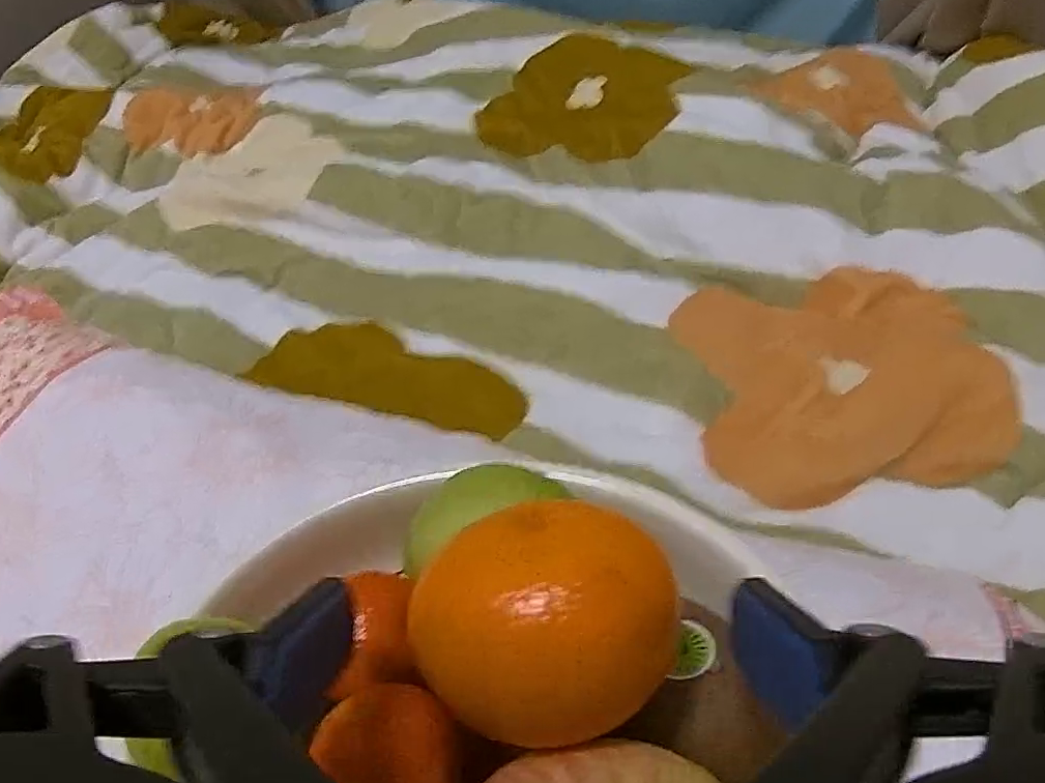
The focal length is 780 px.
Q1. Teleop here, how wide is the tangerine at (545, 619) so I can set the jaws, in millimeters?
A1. 56mm

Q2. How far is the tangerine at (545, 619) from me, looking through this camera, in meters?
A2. 0.145m

